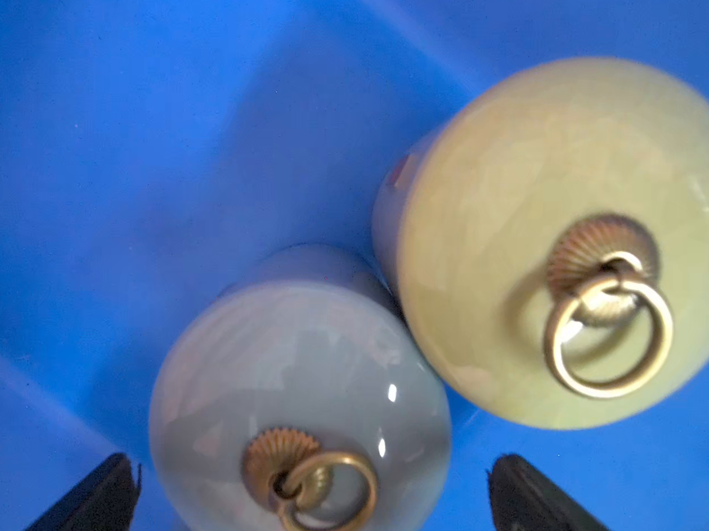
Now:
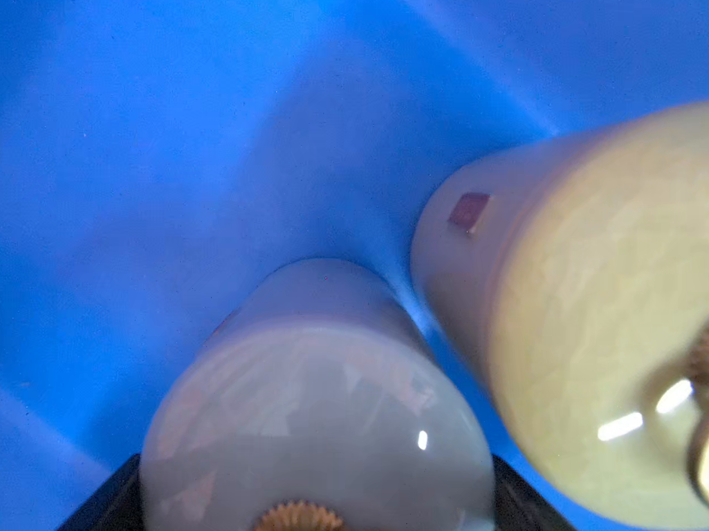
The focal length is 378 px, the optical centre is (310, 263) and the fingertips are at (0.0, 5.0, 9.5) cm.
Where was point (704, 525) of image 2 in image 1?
[586, 419]
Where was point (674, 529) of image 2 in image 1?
[562, 424]
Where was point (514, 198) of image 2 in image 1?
[422, 151]
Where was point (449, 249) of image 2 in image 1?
[386, 208]
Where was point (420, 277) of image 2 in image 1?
[376, 243]
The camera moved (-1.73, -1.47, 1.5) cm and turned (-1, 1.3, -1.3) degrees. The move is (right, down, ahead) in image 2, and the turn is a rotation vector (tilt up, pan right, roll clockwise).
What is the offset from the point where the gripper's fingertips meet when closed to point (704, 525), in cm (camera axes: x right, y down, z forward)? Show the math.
Same point in image 1: (586, 419)
Lens distortion: small
Without the rotation = (586, 419) rotated by (1, -1.3, 1.3) degrees = (568, 415)
Parallax in x = 568 - 704 = -136 px
Pixels from centre = 568 - 310 = 258 px
Depth = (focal length * move right - pixels from centre * move ahead) / parallax = (378 * (-1.73) - 258 * 1.5) / (-136) = (-653.94 - 387) / (-136) = -1040.94 / (-136) = 7.7 cm
Right of the camera ≈ 8.1 cm
Down from the camera ≈ 5.0 cm
Offset = (right, down, depth) - fingertips = (8.1, 5.0, 7.7) - (0.0, 5.0, 9.5) = (8.1, 0.0, -1.8) cm
Would the fingertips close on that exact spot? no
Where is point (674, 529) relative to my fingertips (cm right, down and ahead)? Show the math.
Same point in image 1: (562, 424)
Lens distortion: small
Without the rotation = (562, 424) rotated by (1, -1.3, 1.3) degrees = (544, 419)
Parallax in x = 544 - 674 = -130 px
Pixels from centre = 544 - 310 = 234 px
Depth = (focal length * move right - pixels from centre * move ahead) / parallax = (378 * (-1.73) - 234 * 1.5) / (-130) = (-653.94 - 351) / (-130) = -1004.94 / (-130) = 7.7 cm
Right of the camera ≈ 7.4 cm
Down from the camera ≈ 5.1 cm
Offset = (right, down, depth) - fingertips = (7.4, 5.1, 7.7) - (0.0, 5.0, 9.5) = (7.4, 0.1, -1.8) cm
Would the fingertips close on that exact spot? no
